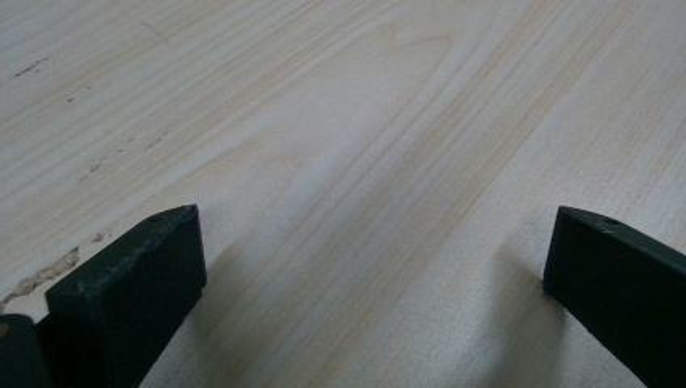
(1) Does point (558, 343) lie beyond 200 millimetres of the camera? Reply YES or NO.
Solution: NO
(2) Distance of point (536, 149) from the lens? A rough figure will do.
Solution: about 120 millimetres
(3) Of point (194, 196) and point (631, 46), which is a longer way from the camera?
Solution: point (631, 46)
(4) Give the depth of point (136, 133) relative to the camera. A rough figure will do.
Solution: about 123 millimetres
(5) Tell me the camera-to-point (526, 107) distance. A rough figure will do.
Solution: about 128 millimetres
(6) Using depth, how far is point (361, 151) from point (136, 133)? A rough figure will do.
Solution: about 79 millimetres
